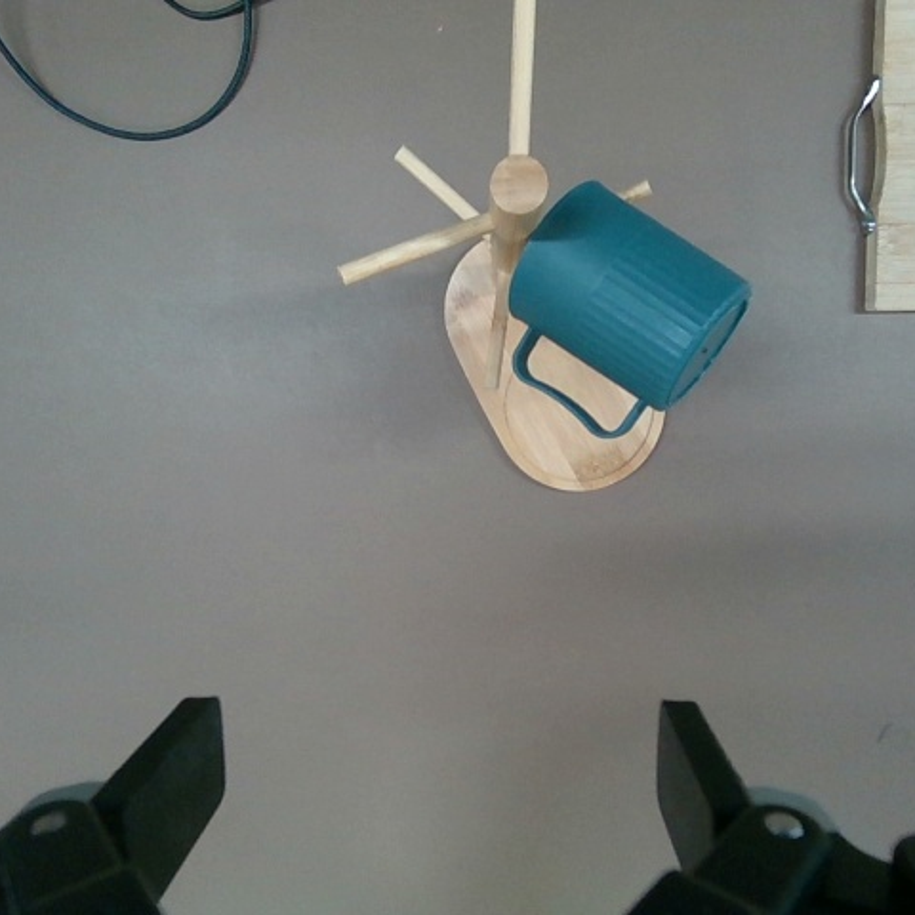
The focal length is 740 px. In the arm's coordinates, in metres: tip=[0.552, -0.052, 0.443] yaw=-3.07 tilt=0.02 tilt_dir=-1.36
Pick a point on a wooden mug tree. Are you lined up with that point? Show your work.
Wooden mug tree: pixel (546, 443)
Where the gripper would land: (476, 501)
Gap right in the image ≈ 0.058 m
Gap up in the image ≈ 0.048 m
Image right, in the arm's axes = (cos(yaw), sin(yaw)) = (cos(-3.07), sin(-3.07)) = (-0.997, -0.072)
Image up, in the arm's axes = (-sin(yaw), cos(yaw)) = (0.072, -0.997)
Move = gap right × image right + gap up × image up = 0.058 × (-0.997, -0.072) + 0.048 × (0.072, -0.997) = (-0.054, -0.052) m
Goal = tip + move = (0.552, -0.052) + (-0.054, -0.052) = (0.498, -0.104) m
Distance to move = √((-0.054)² + (-0.052)²) = 0.075 m
Lined up (within 0.02 m)? 0.075 ≥ 0.02, so no
